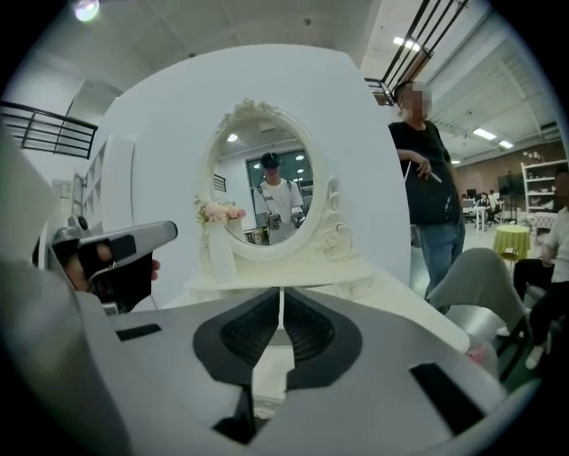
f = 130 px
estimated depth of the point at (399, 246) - 480 mm
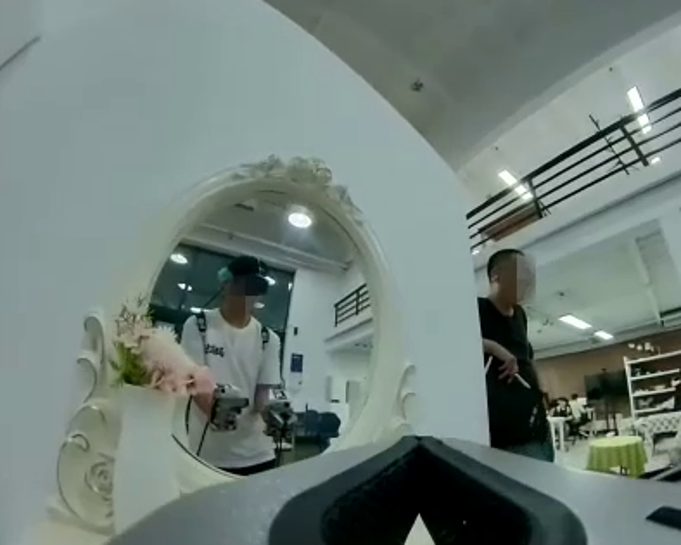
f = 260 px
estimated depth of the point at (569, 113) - 2774 mm
